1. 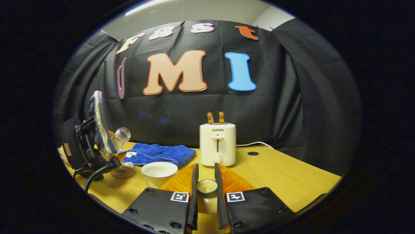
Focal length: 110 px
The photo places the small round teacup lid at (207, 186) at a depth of 8.8 centimetres.
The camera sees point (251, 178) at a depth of 24.2 centimetres.
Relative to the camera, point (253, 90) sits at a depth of 54.8 centimetres.
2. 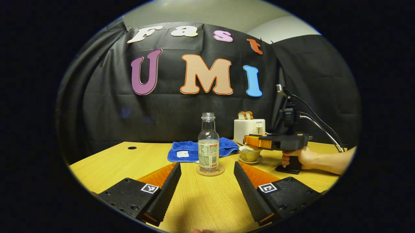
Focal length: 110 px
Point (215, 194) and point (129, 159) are 37.5 centimetres apart.
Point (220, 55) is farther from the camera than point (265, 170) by 36.5 centimetres.
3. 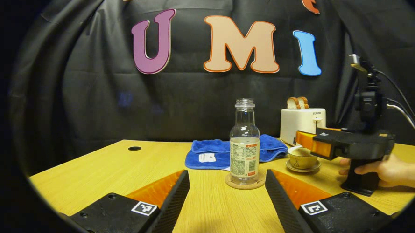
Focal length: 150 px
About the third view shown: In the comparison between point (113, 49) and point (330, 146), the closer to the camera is point (330, 146).
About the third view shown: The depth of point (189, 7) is 52.8 centimetres.
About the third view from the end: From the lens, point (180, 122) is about 57.6 centimetres away.
